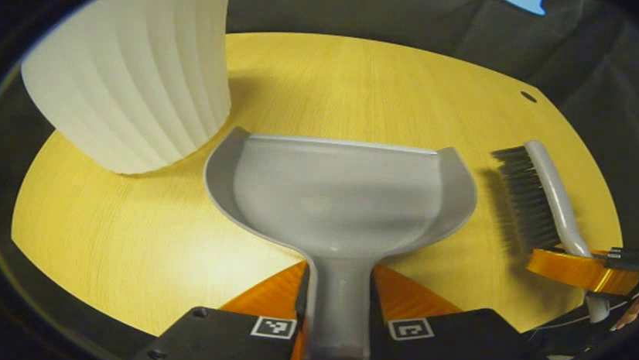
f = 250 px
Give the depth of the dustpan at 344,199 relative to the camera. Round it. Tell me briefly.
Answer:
0.16 m or so.
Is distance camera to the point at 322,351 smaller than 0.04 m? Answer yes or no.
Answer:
no
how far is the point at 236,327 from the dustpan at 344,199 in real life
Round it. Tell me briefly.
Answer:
Around 0.12 m, point to point.
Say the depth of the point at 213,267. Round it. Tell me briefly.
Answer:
Maybe 0.14 m.
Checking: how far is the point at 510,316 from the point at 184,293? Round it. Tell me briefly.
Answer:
Just about 0.23 m.
